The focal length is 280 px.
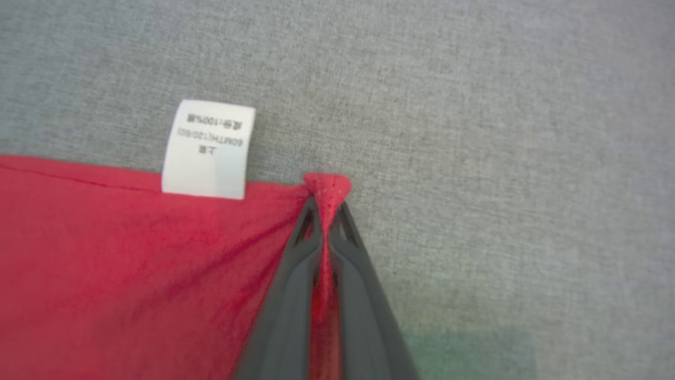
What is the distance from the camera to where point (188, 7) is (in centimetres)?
10.1

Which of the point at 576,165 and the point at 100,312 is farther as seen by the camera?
the point at 576,165

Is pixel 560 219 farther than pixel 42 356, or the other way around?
pixel 560 219

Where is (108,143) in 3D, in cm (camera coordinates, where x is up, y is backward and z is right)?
(1.6, -9.0, -7.9)

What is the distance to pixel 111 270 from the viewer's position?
0.083m

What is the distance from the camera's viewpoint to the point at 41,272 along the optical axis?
0.263ft

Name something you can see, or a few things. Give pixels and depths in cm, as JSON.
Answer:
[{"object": "white care label", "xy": [209, 149], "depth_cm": 8.6}]

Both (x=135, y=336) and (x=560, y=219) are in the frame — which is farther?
(x=560, y=219)

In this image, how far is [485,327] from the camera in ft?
0.317

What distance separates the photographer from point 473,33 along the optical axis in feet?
0.371

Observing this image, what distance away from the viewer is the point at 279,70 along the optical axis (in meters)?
0.100

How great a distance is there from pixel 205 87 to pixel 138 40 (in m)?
0.032

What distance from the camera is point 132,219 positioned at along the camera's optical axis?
3.39 inches

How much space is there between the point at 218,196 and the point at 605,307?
0.150m

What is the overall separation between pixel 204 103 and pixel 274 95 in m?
0.024

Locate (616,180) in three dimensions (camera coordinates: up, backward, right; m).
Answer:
(0.004, -0.110, 0.114)

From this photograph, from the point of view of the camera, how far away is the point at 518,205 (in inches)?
4.08
